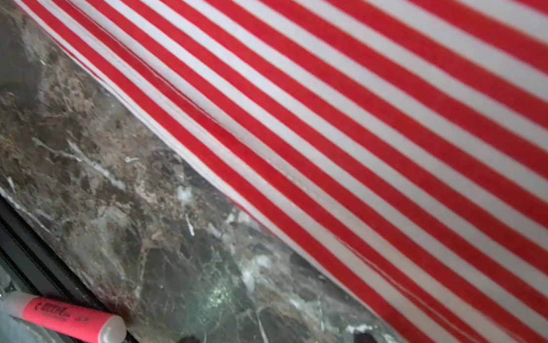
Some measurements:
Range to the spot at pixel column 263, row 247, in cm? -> 13.0
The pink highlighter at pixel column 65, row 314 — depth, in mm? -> 205
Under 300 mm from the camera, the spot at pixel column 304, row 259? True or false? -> True
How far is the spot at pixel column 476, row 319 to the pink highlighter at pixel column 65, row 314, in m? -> 0.219
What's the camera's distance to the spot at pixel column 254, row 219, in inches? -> 5.1
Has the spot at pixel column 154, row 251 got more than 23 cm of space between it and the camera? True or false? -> False
